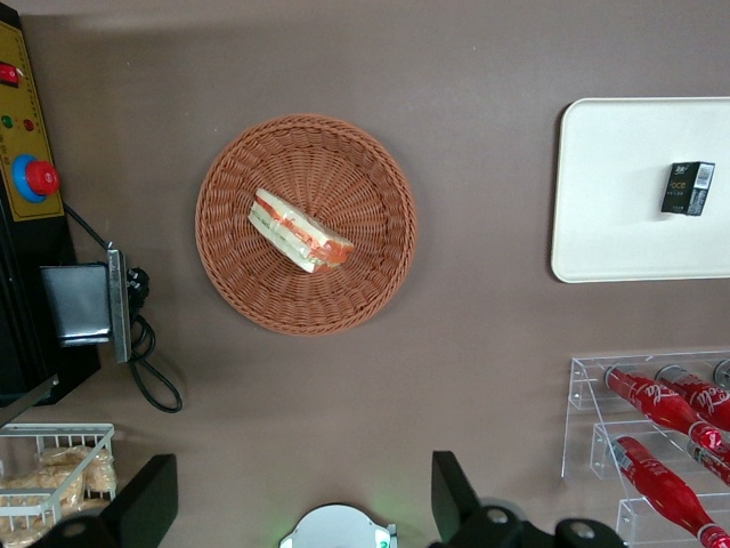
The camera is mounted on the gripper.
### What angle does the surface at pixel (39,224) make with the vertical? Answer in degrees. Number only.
4

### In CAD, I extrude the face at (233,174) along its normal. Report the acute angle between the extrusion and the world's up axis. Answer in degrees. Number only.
54

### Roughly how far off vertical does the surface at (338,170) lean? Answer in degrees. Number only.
89

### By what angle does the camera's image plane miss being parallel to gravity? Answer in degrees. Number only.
77

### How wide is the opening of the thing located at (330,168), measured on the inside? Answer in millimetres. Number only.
274

